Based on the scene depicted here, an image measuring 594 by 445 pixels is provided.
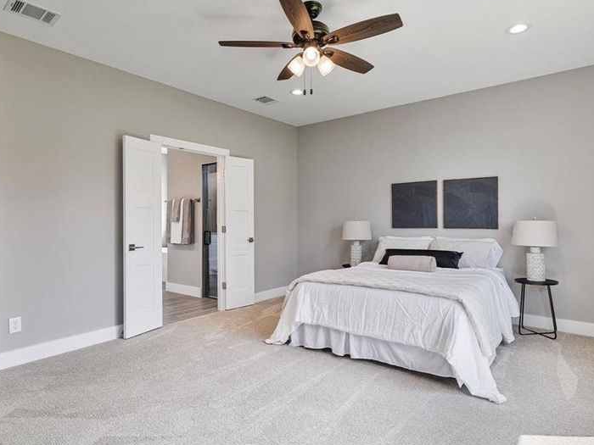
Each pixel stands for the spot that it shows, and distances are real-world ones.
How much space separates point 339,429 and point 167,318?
3119mm

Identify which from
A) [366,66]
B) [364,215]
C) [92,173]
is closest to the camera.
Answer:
[366,66]

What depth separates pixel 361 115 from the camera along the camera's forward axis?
560 centimetres

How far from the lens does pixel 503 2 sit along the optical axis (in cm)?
273

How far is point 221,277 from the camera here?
516 centimetres

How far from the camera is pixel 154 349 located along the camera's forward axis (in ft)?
11.9

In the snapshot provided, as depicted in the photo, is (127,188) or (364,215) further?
(364,215)

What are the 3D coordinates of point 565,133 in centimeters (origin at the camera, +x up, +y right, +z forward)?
(94, 284, 400)

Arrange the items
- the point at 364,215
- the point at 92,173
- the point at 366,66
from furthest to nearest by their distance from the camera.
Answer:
1. the point at 364,215
2. the point at 92,173
3. the point at 366,66

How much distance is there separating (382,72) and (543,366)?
310cm

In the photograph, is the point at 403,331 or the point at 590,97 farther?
the point at 590,97

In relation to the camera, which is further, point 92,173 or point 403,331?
point 92,173

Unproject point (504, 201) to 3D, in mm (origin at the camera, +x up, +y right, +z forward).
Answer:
(245, 2384, 4365)

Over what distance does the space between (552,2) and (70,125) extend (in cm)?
415

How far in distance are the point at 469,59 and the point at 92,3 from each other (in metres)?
3.32

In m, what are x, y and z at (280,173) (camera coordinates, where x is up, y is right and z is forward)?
(0.79, -0.26, 6.09)

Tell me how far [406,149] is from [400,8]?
249 cm

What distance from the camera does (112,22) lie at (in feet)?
9.92

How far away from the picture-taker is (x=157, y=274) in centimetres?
424

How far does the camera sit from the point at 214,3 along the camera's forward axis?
276 cm

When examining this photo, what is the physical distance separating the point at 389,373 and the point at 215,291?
3644 millimetres

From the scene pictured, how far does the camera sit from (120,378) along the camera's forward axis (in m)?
2.97

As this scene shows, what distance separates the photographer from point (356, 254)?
531 centimetres
